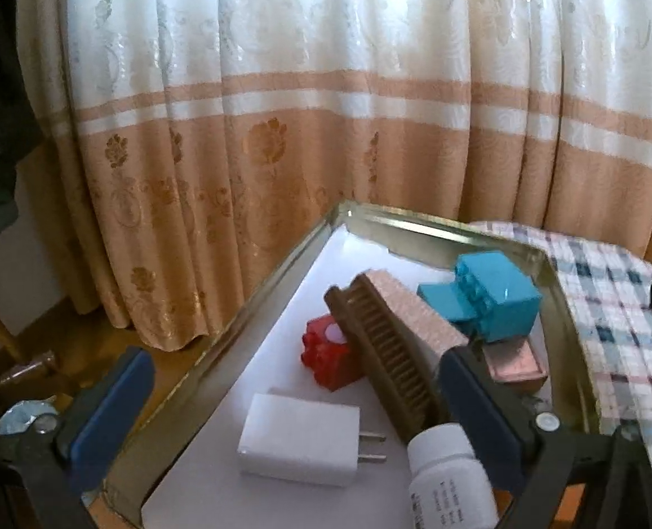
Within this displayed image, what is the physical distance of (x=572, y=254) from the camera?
0.34 meters

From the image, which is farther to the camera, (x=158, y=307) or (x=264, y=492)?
(x=158, y=307)

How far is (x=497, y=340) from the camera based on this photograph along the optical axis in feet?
0.68

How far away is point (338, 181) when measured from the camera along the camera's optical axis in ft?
1.64

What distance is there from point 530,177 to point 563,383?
0.34 meters

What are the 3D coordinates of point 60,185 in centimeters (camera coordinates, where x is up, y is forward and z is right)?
(22.5, 76.2, -76.4)

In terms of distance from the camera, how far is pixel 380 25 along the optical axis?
1.365 ft

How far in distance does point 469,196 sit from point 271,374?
406 millimetres

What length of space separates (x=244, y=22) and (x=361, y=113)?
0.784ft

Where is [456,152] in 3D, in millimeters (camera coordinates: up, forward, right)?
(151, 430, 181)

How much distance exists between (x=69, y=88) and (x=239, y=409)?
88.1cm

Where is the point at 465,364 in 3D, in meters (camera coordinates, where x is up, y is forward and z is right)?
(-0.029, 0.092, 0.041)

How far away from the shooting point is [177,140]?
567mm

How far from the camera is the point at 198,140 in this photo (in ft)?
1.89

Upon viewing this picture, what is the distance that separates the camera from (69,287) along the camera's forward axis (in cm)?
96.8

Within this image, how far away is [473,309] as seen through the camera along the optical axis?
21.2 centimetres

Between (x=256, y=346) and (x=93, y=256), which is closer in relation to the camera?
(x=256, y=346)

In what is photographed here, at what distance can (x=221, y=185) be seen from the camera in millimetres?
636

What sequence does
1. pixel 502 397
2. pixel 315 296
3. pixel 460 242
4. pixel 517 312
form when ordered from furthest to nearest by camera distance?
pixel 460 242, pixel 315 296, pixel 517 312, pixel 502 397

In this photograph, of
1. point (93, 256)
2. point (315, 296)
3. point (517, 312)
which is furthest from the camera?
point (93, 256)

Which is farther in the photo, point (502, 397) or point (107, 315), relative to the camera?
point (107, 315)

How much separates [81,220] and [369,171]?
797mm

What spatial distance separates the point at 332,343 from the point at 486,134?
15.47 inches
